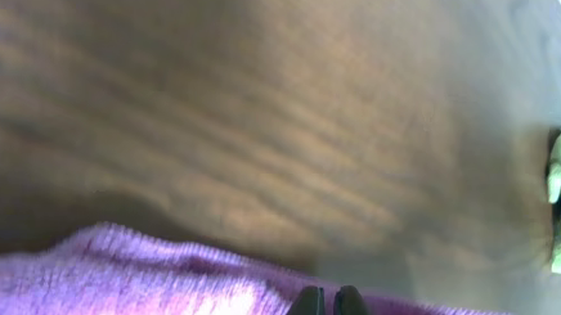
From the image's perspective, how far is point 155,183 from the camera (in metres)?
0.17

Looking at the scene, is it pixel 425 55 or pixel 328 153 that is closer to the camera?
pixel 328 153

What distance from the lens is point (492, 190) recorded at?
371 millimetres

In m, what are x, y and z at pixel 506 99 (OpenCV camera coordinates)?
(0.221, -0.057, 0.386)

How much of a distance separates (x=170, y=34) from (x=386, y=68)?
0.473 ft

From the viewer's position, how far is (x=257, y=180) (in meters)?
0.20

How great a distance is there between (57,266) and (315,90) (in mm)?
144

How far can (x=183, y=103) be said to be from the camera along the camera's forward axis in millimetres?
179

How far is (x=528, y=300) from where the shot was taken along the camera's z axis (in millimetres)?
441

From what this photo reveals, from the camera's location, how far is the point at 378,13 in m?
0.26

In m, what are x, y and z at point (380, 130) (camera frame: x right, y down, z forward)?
(0.064, -0.017, 0.262)

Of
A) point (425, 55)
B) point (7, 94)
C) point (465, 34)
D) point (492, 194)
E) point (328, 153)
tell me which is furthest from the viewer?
point (492, 194)

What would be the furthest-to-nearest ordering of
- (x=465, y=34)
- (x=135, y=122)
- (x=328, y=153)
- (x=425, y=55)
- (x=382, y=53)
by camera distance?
(x=465, y=34) → (x=425, y=55) → (x=382, y=53) → (x=328, y=153) → (x=135, y=122)

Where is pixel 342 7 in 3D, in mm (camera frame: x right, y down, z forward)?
(36, -86, 237)

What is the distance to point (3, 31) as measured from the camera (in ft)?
0.46

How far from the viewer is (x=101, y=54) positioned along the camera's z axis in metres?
0.16

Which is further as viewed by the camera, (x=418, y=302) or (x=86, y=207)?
(x=418, y=302)

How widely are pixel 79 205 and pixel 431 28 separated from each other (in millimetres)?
256

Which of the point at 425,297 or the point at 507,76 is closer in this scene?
the point at 425,297

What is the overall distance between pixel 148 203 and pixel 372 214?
142 millimetres

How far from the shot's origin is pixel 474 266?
1.155 feet

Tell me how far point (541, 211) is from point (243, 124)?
0.42m
